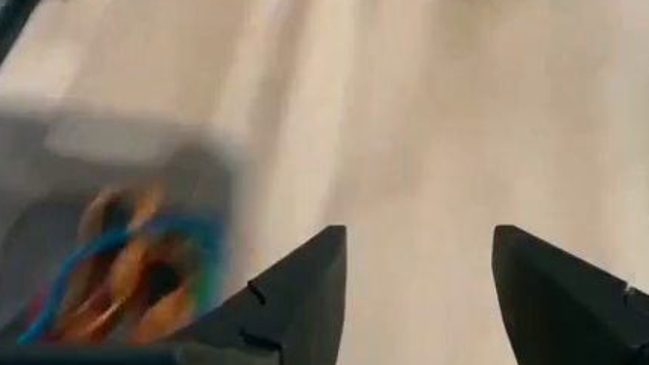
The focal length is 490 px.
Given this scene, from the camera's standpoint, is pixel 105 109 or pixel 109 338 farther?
pixel 105 109

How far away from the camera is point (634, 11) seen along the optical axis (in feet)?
1.251

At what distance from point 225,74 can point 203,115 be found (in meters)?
0.033

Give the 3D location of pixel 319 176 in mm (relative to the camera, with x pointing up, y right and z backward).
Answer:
(4, -3, -303)

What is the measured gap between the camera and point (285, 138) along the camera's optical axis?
312mm

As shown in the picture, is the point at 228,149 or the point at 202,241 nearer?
the point at 202,241

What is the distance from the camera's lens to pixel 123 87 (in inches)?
12.43

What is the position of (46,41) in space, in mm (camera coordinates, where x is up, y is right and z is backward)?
(90, -176, -324)

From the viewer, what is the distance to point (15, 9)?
13.02 inches

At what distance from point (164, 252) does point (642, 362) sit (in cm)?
22.8

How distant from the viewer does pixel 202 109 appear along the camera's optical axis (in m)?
0.314

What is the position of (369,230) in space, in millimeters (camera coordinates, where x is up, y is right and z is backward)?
(-29, 27, -293)

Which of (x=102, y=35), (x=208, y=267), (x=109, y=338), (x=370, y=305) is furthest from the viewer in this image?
(x=102, y=35)

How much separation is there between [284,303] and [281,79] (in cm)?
27.2

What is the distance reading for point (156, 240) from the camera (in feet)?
0.830

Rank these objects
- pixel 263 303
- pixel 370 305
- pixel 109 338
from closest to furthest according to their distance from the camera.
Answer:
pixel 263 303, pixel 109 338, pixel 370 305

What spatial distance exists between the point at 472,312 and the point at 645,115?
208 millimetres

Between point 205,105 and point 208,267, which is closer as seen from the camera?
point 208,267

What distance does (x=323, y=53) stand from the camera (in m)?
0.338

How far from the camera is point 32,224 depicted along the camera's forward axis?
27.9 centimetres

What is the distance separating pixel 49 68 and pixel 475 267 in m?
0.288

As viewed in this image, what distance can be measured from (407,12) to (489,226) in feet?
0.561

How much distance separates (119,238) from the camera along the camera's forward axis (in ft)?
0.829
